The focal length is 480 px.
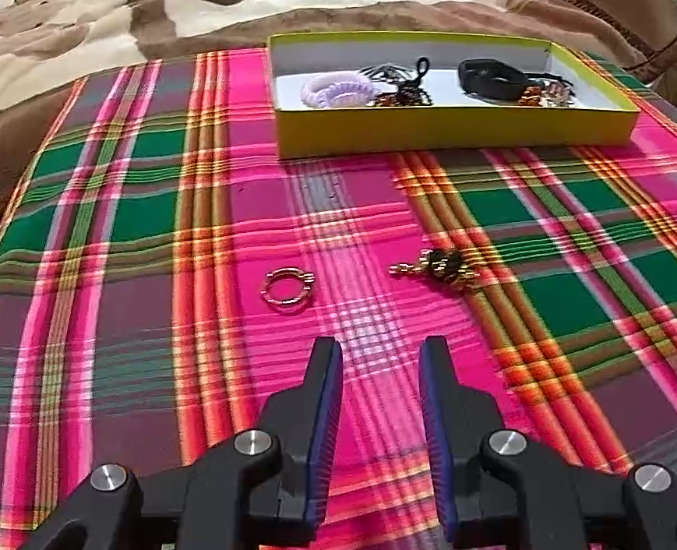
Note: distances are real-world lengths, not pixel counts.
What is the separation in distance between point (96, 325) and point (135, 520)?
0.484 ft

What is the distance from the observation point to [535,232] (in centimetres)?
24.8

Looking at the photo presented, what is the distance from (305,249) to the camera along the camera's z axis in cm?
23.5

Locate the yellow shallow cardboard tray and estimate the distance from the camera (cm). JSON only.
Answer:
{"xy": [453, 134], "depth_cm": 29.8}

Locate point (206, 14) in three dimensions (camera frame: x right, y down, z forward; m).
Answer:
(-0.230, -0.422, 0.686)

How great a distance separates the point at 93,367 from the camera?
180mm

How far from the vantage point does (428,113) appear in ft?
0.924

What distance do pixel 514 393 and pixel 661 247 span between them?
15.2cm

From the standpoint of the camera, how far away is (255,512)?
0.073m

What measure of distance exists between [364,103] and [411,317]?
0.193 meters

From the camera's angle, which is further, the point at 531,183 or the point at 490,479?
the point at 531,183

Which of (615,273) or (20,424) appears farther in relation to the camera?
(615,273)

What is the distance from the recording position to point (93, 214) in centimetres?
24.7

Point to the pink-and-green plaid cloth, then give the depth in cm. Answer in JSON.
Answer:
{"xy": [586, 305], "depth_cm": 21.1}

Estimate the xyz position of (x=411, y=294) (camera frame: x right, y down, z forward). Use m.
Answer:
(0.033, 0.009, 0.217)

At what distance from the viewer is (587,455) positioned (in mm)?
156

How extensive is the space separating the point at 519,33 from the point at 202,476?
796 millimetres

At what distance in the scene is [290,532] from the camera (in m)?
0.072

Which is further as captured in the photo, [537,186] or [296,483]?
[537,186]
